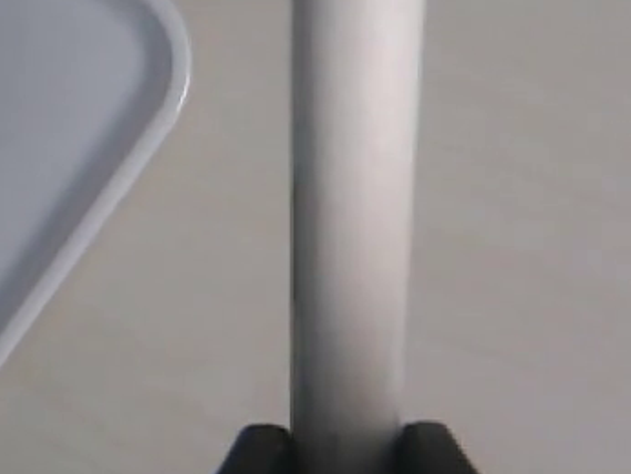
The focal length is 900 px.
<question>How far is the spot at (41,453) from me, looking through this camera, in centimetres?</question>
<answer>31.9 cm</answer>
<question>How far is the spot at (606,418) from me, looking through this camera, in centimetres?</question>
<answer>27.8 cm</answer>
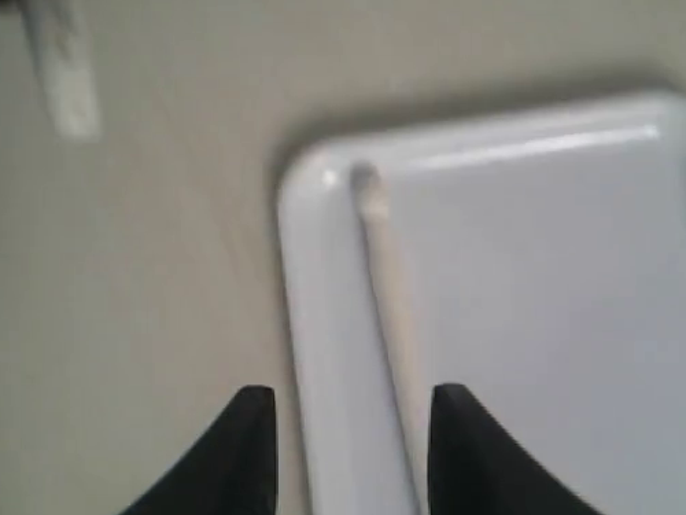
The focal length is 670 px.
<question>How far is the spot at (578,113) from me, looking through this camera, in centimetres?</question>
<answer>28.9 cm</answer>
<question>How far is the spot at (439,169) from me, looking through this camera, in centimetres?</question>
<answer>29.8 cm</answer>
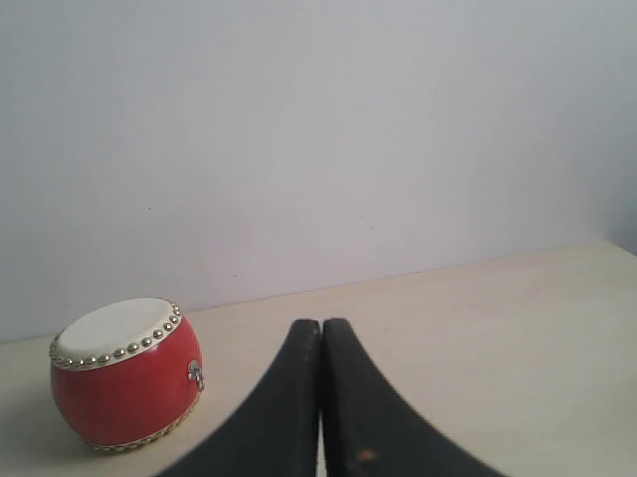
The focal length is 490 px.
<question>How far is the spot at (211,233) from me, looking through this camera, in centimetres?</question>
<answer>64.9 cm</answer>
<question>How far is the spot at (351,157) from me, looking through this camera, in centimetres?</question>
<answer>61.8 cm</answer>
